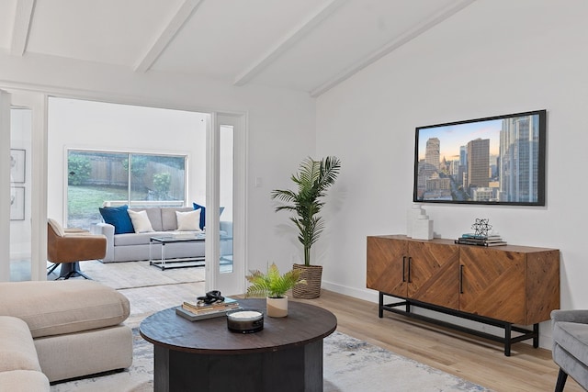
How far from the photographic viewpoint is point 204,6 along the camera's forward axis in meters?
3.91

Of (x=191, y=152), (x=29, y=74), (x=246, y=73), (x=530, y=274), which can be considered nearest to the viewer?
(x=530, y=274)

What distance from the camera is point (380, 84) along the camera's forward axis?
5059 millimetres

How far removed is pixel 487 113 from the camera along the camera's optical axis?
4.02m

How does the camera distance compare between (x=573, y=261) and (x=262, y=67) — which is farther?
(x=262, y=67)

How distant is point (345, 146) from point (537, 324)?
2.70m

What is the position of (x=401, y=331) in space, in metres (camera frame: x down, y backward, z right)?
(1.11, -4.02, 0.87)

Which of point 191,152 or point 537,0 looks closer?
point 537,0

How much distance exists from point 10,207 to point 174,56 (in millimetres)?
1960

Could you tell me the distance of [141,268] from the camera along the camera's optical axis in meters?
7.27

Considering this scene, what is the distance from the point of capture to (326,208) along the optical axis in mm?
5746

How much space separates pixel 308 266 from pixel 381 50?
2.34 metres

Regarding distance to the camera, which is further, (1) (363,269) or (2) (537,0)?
(1) (363,269)

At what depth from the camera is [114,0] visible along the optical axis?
3.70 m

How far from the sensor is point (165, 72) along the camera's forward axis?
4918mm

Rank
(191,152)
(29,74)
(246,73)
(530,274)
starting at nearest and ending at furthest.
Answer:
1. (530,274)
2. (29,74)
3. (246,73)
4. (191,152)

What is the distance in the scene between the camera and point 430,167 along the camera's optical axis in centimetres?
446

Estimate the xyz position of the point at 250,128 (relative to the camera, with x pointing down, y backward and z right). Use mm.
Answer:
(-746, -5480, -485)

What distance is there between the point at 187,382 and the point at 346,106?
12.6ft

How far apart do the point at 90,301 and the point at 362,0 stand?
304cm

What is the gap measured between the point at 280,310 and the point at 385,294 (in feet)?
6.21

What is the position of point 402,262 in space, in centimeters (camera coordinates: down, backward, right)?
(56, -417, 92)

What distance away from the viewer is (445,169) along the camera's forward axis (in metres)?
4.32
